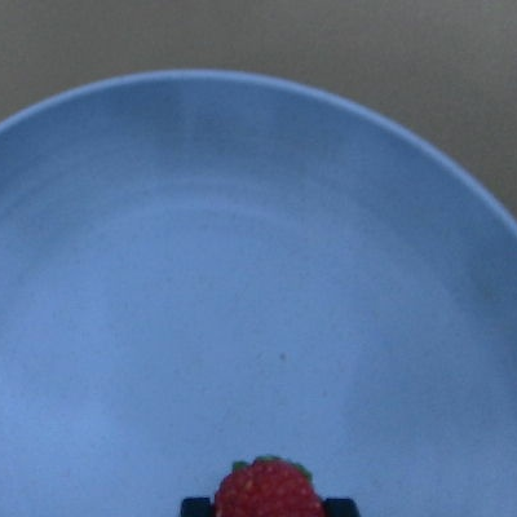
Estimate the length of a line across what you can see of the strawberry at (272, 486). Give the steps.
Physical size ≈ 2.1 cm
Edge pixels: (220, 486), (312, 486)
Size in pixels = 312 − 220 = 92 px
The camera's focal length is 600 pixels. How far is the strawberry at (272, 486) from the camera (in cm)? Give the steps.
Distance = focal length × physical size / size in pixels = 600 × 2.1 / 92 = 13.7 cm
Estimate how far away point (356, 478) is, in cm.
18.1
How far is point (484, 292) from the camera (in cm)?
16.8
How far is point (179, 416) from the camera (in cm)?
19.0
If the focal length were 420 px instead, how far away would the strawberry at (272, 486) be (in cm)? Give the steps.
Distance = focal length × physical size / size in pixels = 420 × 2.1 / 92 = 9.6 cm
